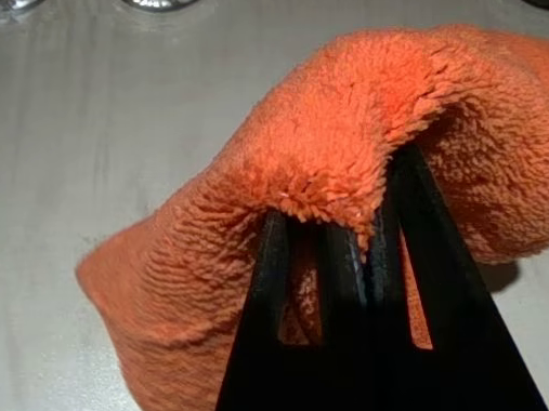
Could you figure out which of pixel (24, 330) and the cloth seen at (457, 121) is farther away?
Of pixel (24, 330) and the cloth seen at (457, 121), the more remote from the camera is pixel (24, 330).

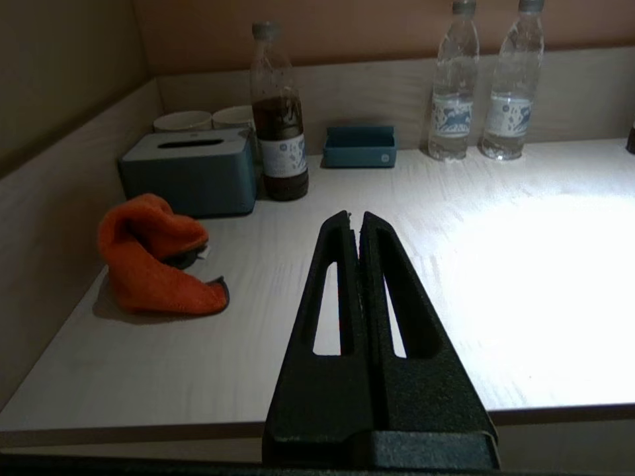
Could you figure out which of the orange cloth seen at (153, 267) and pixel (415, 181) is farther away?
Of the orange cloth seen at (153, 267) and pixel (415, 181), the more remote from the camera is pixel (415, 181).

